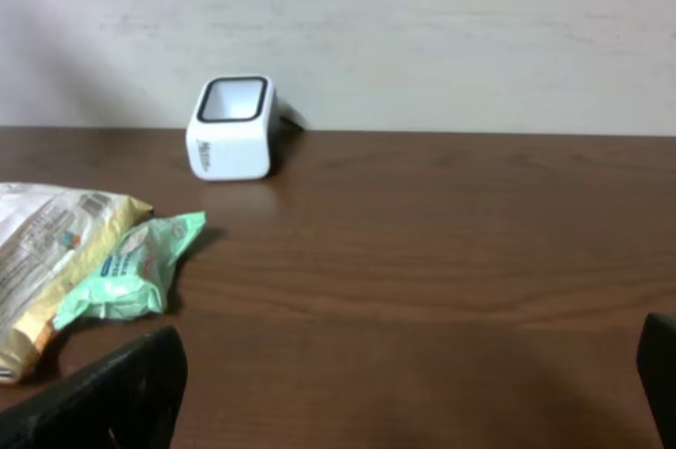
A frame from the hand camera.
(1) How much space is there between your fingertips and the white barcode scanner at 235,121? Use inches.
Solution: 17.4 in
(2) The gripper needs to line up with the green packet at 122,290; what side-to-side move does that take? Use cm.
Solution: left by 19.5 cm
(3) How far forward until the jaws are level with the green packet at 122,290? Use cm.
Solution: 17.8 cm
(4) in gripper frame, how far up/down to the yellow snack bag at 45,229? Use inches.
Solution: down by 3.4 in
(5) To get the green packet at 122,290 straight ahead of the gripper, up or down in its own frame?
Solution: down
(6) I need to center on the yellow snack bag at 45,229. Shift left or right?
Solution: left
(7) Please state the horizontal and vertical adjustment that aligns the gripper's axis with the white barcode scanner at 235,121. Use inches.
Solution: left by 7.2 in, then down by 1.9 in
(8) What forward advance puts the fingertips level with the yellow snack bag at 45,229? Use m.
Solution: 0.217 m
